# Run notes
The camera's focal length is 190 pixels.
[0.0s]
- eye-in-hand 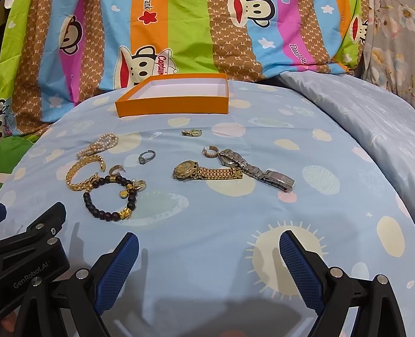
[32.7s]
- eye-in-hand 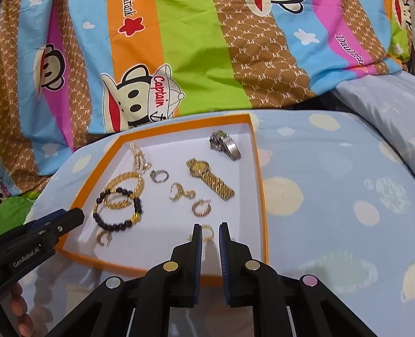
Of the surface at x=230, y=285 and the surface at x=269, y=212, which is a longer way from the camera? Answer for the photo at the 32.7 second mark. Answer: the surface at x=269, y=212
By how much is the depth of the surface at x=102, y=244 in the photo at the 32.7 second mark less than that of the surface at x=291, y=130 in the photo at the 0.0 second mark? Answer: 0.107m
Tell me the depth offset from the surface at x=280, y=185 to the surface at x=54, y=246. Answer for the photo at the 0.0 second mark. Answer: about -0.105m
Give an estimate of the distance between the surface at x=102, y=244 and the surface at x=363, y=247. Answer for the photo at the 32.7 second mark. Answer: about 0.247m
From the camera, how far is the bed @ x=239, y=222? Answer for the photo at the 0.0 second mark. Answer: about 0.148m
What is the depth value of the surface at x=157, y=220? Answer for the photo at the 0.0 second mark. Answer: about 0.151m
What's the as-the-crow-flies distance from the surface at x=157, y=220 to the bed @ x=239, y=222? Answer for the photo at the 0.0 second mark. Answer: about 0.069m
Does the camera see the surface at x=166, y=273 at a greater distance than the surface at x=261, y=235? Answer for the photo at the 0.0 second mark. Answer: nope
